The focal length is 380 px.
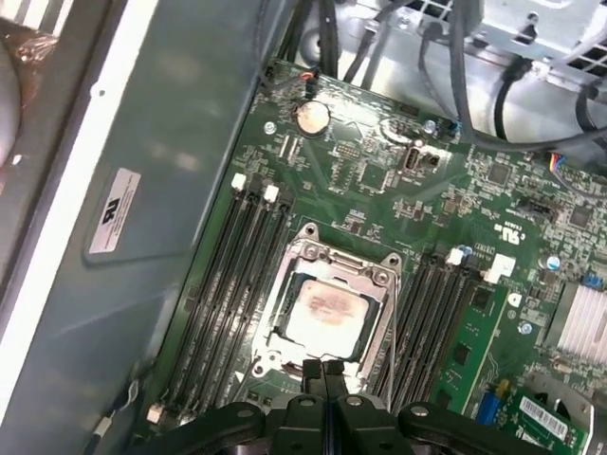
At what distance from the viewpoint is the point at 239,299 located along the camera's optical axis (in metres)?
0.24

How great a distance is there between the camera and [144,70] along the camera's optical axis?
111 millimetres

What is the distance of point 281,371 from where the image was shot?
0.759ft

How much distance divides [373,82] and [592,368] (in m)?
0.23

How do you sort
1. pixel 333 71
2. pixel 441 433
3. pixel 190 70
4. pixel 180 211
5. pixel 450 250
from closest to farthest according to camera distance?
pixel 441 433 < pixel 190 70 < pixel 180 211 < pixel 450 250 < pixel 333 71

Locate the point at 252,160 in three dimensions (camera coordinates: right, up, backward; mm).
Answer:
(-31, 45, -238)

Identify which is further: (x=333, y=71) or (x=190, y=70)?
(x=333, y=71)

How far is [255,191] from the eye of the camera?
220 millimetres

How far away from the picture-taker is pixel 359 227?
237 millimetres

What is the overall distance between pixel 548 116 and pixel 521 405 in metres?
0.18

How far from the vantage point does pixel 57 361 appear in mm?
127

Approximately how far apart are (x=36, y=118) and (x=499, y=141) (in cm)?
23.7

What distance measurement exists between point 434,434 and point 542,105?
24.0 cm

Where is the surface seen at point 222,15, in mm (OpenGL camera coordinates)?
(-32, 89, -153)

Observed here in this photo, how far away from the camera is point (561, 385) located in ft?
0.62

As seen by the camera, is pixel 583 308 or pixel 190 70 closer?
pixel 190 70

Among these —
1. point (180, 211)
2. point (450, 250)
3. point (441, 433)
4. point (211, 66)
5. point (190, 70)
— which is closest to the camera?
point (441, 433)

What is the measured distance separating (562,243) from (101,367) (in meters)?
0.27

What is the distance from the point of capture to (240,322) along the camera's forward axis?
0.23m

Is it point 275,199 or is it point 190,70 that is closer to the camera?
point 190,70

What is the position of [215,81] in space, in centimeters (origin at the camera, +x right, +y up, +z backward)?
(-4.0, 7.0, -17.5)

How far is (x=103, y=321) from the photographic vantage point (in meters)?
0.15

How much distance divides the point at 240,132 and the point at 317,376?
6.32 inches
